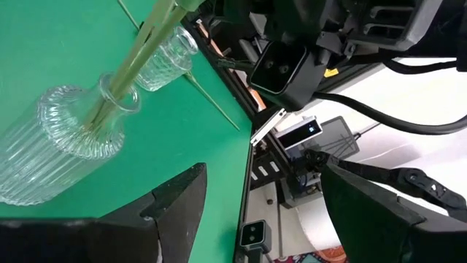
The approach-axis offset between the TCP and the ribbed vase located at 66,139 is 3.7 cm.
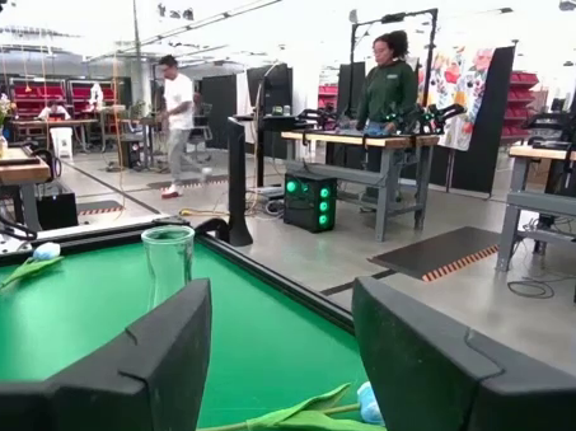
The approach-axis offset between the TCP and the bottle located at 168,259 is 21.8 cm.
